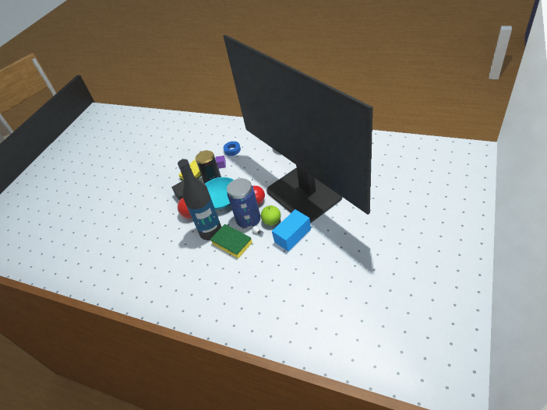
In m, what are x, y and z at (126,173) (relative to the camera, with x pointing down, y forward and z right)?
(-0.121, 1.630, -0.567)

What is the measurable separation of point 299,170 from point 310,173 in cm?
7.9

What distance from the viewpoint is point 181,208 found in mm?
1378

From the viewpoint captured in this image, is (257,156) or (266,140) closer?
(266,140)

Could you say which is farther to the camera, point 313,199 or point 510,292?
point 313,199

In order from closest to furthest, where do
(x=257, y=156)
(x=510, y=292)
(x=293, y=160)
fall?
(x=510, y=292) < (x=293, y=160) < (x=257, y=156)

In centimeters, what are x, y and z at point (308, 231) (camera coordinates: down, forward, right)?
(8.1, 131.0, 10.6)

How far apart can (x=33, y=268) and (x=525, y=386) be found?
1.373 metres

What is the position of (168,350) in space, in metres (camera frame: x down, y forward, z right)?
(0.360, 1.055, -0.259)

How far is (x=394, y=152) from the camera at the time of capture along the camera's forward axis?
1.494 meters

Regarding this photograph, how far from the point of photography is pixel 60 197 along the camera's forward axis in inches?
62.81

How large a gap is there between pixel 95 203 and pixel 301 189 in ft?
2.474

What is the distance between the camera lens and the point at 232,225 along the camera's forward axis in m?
1.377

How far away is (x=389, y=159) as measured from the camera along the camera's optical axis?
1.475 m

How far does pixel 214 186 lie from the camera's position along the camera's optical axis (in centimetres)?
148.4

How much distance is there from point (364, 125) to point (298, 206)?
1.566ft

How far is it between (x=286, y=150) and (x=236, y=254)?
0.358 metres

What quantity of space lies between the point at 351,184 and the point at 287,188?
13.38 inches

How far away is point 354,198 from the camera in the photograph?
1.168m

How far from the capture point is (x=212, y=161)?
143.4cm

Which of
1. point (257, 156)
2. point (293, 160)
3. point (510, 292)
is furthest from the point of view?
point (257, 156)

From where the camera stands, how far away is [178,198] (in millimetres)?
1474
